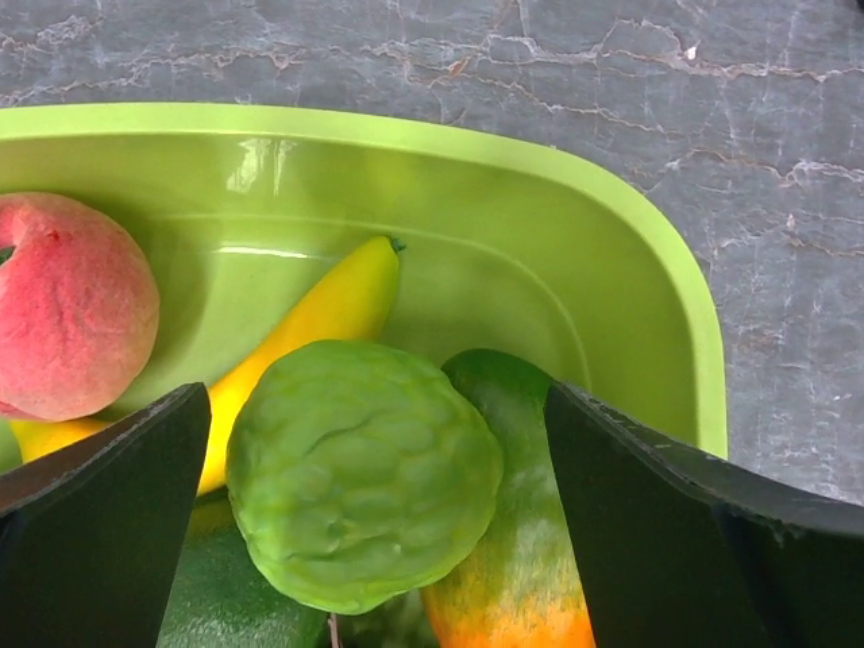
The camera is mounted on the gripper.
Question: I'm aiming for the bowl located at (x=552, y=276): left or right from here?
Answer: Pretty sure it's right.

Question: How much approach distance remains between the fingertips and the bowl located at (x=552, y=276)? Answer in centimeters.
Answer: The bowl located at (x=552, y=276) is 6.2 centimeters ahead.

